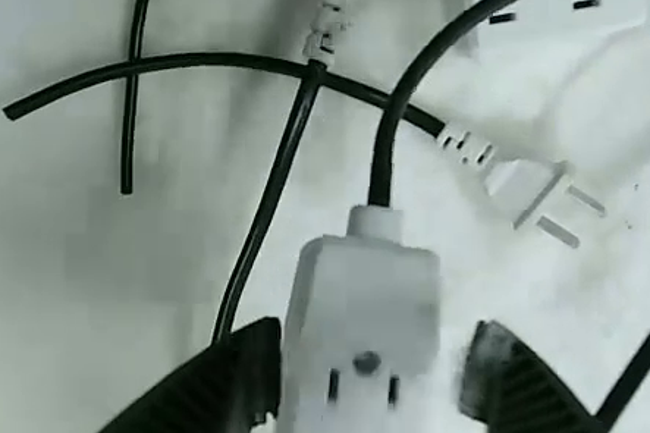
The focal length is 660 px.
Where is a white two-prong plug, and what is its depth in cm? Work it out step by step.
Location: (533, 191)
Opposite edges: (461, 169), (604, 216)
Span in pixels = √((604 - 461)² + (216 - 169)²) = 151 px
True span ≈ 4.8 cm
Distance = focal length · true span / span in pixels = 660 · 4.8 / 151 = 21.0 cm
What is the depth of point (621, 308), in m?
0.218
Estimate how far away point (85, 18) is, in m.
0.196
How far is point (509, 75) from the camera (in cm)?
19.9
